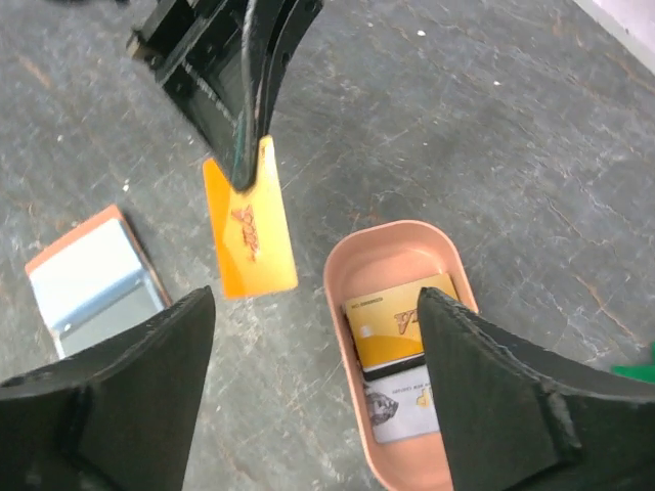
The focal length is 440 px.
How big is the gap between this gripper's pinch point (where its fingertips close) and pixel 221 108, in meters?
0.15

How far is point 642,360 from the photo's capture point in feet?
1.07

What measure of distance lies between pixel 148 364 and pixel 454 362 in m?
0.07

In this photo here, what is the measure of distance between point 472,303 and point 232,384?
196mm

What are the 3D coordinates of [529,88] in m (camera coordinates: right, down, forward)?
(0.192, -0.149, 0.422)

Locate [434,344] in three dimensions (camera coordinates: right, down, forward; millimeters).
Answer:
(31, 29, 130)

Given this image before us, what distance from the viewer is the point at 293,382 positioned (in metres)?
0.35

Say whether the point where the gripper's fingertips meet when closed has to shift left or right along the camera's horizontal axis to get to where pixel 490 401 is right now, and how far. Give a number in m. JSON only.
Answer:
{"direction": "right", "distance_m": 0.037}

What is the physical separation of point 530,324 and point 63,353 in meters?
0.38

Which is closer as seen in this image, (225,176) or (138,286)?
(225,176)

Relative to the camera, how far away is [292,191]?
41.1 cm

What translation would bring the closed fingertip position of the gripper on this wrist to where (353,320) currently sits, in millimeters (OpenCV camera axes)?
(24, 41, 196)

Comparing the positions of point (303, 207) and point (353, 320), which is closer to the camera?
point (353, 320)

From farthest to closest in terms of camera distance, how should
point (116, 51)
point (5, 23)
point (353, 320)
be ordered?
point (5, 23) > point (116, 51) > point (353, 320)

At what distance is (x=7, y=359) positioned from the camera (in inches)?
15.07

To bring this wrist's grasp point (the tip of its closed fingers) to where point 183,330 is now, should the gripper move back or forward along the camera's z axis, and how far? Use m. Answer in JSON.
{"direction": "back", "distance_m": 0.035}

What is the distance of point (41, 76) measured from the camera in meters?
0.51

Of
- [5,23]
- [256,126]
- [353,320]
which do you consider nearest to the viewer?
[256,126]

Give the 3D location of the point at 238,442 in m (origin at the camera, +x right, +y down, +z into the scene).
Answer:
(-0.068, 0.151, 0.337)

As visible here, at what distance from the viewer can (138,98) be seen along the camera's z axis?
0.47 meters

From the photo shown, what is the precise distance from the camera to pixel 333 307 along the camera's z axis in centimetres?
32.2

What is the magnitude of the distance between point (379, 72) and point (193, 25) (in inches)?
9.78

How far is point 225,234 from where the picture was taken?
0.26 meters

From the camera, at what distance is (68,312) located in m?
0.38

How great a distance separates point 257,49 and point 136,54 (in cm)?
6.8

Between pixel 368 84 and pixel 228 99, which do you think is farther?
pixel 368 84

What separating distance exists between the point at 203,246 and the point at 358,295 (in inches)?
5.87
